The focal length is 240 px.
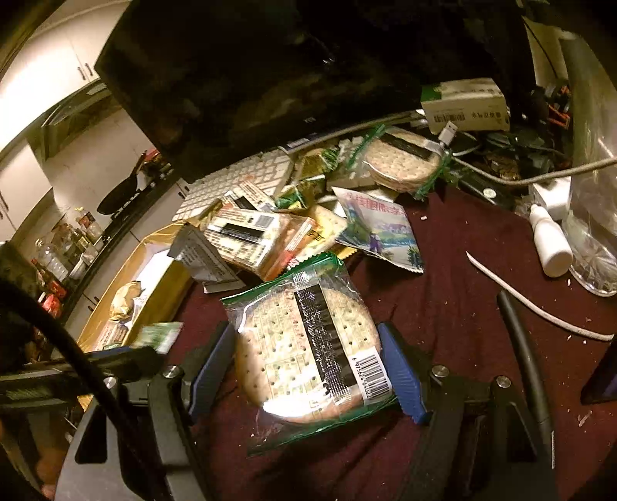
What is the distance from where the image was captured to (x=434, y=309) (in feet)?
0.44

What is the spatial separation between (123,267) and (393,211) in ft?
1.52

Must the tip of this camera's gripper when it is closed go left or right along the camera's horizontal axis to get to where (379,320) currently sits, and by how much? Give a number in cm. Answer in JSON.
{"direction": "right", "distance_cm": 4.7}

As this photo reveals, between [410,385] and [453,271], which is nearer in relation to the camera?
[410,385]

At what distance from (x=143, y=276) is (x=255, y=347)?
383 millimetres

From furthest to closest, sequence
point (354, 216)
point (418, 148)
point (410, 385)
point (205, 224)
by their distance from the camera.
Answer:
point (205, 224) > point (418, 148) > point (354, 216) > point (410, 385)

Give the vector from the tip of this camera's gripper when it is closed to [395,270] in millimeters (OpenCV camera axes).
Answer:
(65, -30, 38)

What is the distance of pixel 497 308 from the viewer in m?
0.11

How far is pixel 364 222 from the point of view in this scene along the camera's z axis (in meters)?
0.17

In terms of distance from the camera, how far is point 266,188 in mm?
305

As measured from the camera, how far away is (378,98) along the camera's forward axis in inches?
9.47

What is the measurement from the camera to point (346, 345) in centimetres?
10.5

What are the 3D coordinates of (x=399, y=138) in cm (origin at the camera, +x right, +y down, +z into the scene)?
(10.2, -13.4, 22.1)

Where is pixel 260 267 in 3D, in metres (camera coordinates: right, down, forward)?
(-0.036, 0.005, 0.187)

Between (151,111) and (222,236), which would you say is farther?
(151,111)

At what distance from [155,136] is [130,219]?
713 millimetres

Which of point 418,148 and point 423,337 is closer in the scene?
point 423,337

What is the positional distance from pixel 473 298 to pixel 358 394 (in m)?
0.10

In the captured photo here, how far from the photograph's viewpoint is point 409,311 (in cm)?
14.2

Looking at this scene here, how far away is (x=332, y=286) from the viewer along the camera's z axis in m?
0.12

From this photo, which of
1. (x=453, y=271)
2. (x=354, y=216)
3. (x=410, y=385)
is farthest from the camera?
(x=354, y=216)

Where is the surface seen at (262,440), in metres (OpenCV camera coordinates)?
(-0.021, 0.088, 0.092)

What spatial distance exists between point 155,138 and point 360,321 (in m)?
0.54

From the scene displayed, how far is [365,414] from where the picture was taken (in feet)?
0.30

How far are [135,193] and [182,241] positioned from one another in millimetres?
1300

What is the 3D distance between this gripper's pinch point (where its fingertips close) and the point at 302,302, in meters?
0.02

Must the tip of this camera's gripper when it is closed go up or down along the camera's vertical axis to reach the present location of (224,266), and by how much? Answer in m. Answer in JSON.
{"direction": "up", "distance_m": 0.032}
